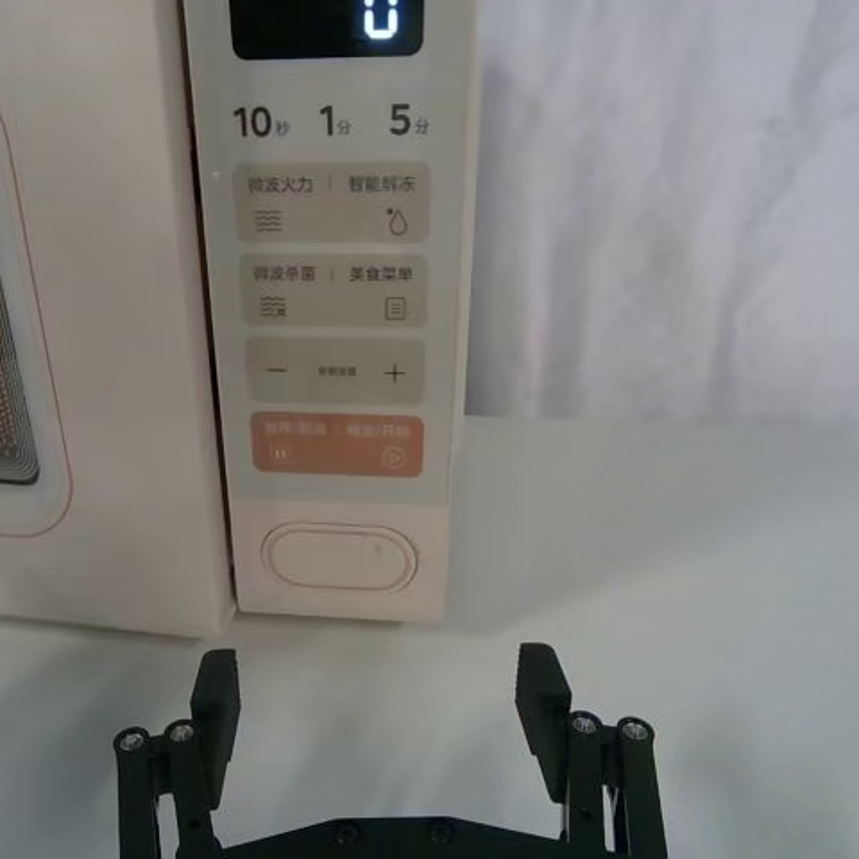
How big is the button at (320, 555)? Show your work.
Real size ≈ 5.7 cm
Edges: (262, 553), (415, 560)
Apparent size = √((415 - 262)² + (560 - 553)²) = 153 px
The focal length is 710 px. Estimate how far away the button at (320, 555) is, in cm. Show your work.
Distance = focal length × real size / apparent size = 710 × 5.7 / 153 = 26.5 cm
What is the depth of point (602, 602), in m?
0.301
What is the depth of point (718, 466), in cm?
41.2
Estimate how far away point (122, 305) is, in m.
0.230
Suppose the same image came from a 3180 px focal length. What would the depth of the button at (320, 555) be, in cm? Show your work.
Distance = focal length × real size / apparent size = 3180 × 5.7 / 153 = 118.5 cm
